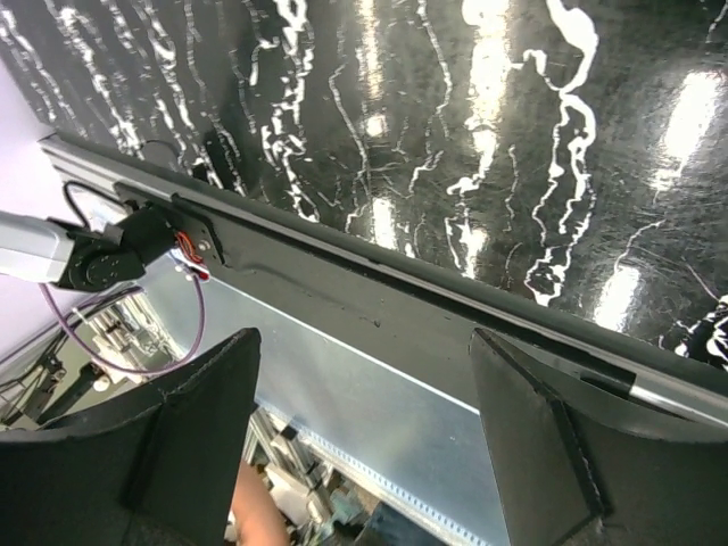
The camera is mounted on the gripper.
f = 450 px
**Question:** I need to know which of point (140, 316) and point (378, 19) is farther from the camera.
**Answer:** Point (140, 316) is deeper.

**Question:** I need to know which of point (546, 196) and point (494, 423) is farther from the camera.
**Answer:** Point (546, 196) is deeper.

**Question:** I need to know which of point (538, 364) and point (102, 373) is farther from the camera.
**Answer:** Point (102, 373) is deeper.

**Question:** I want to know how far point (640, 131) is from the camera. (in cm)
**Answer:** 20.6 cm.

